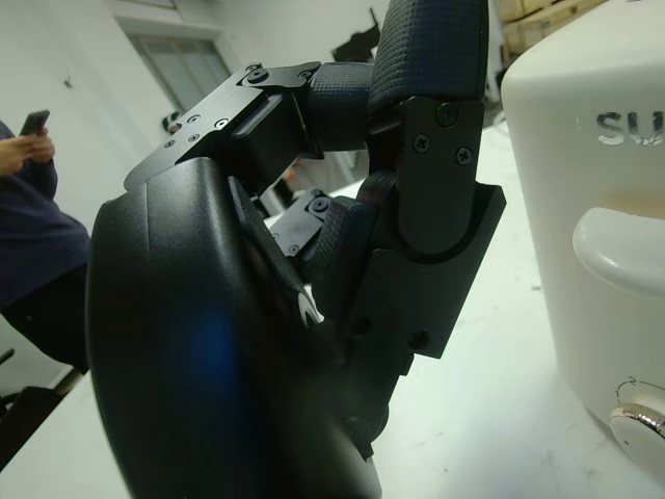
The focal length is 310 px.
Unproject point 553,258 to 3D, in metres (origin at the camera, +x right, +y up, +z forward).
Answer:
(0.088, -0.006, 0.118)

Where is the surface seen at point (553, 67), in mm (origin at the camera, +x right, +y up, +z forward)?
(62, 48, 83)

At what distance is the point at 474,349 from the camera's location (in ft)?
0.704

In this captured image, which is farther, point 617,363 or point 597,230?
point 617,363

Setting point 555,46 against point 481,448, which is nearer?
point 555,46

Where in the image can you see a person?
[31, 230]

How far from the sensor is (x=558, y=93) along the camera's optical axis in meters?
0.081

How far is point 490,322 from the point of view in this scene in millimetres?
226

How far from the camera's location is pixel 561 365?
156mm

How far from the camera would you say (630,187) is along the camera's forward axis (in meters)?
0.077

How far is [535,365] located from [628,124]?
165 mm

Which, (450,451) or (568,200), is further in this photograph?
(450,451)

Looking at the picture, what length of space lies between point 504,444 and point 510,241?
17.7 centimetres

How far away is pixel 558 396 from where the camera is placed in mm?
168

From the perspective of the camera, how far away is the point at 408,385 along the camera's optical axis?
0.216 meters

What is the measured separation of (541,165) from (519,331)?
6.06 inches

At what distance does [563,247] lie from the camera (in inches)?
4.30

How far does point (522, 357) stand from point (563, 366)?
0.043 m
